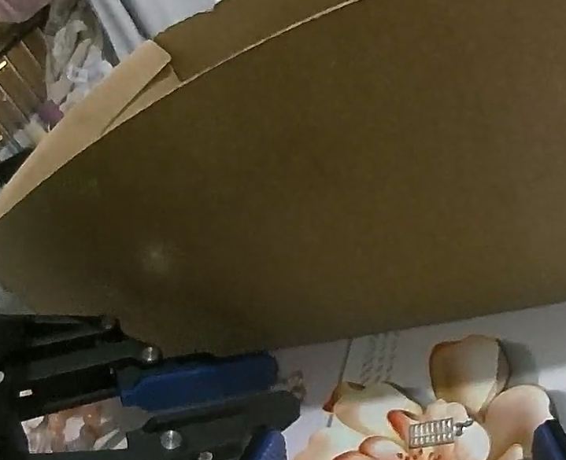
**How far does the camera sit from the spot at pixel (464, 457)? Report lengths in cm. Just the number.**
12.2

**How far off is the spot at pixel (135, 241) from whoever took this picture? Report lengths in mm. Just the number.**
161

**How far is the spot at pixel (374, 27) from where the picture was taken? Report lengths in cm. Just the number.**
9.1

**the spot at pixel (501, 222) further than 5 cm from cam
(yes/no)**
yes

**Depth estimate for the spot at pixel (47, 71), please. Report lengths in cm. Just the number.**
202.1

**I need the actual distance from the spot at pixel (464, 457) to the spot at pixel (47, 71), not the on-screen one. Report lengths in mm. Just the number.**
2399

